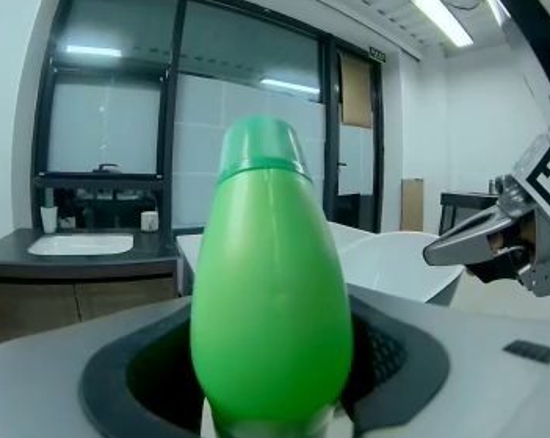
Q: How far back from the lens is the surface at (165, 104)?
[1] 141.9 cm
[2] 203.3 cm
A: 1
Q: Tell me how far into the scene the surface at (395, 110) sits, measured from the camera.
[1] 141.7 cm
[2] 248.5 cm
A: 2
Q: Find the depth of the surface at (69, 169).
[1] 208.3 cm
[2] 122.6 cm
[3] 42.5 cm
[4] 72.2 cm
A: 2
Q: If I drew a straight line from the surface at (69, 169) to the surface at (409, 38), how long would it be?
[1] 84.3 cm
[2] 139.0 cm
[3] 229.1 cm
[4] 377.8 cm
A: 4
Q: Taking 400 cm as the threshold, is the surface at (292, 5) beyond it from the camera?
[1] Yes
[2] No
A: 2
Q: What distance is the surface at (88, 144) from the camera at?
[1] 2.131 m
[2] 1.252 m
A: 2
